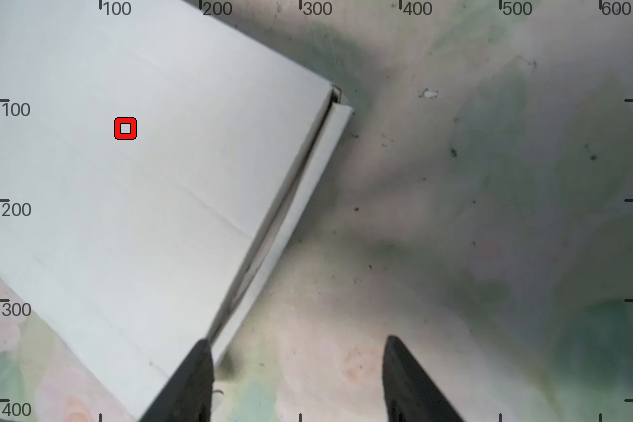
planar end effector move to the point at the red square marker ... 2.8 in left, 1.5 in up
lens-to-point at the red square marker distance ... 5.5 in
